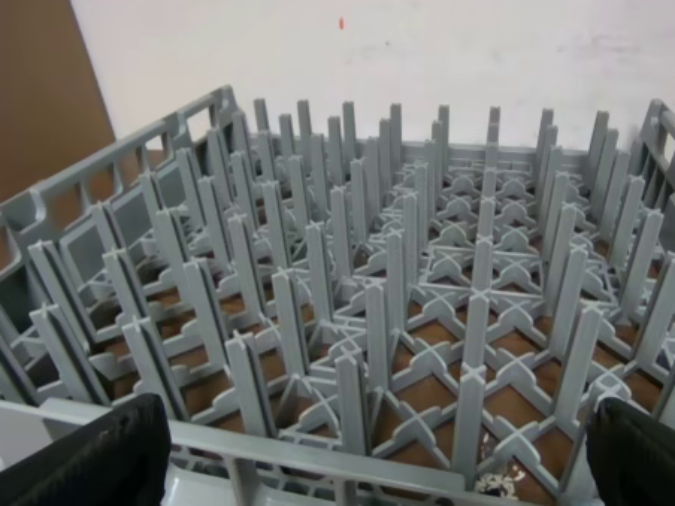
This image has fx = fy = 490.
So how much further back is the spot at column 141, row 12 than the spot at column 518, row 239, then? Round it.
20 centimeters.
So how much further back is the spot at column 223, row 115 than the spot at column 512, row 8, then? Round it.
9 centimeters.
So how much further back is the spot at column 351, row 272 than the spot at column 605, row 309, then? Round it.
6 centimeters.
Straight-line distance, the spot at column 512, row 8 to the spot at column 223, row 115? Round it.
34 centimeters.
